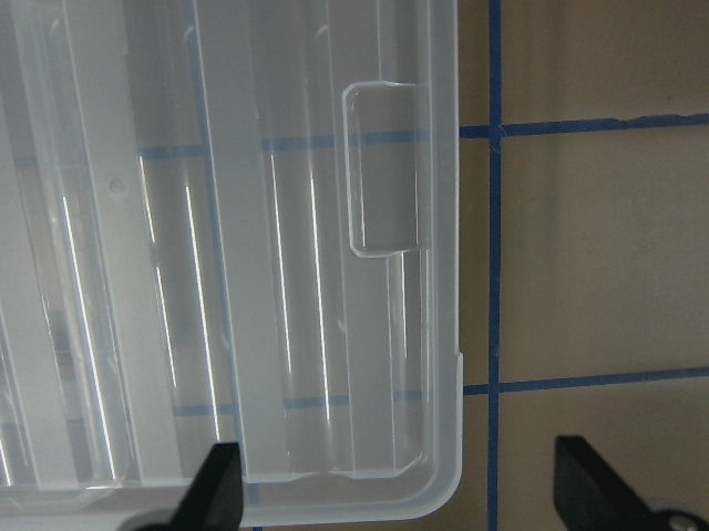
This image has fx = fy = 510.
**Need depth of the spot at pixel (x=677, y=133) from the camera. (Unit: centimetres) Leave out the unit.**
44.0

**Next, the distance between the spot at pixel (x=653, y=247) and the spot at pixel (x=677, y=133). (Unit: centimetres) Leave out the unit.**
10.1

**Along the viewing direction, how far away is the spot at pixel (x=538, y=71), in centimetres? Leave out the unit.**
42.3

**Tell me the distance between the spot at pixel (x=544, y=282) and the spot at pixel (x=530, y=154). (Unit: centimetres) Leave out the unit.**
11.7

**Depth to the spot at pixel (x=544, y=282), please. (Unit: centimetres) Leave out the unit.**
46.7

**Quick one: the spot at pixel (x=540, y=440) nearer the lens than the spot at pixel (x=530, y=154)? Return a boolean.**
False

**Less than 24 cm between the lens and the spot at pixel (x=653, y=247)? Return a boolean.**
False

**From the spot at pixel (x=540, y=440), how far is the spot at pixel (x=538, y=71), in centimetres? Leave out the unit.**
34.6

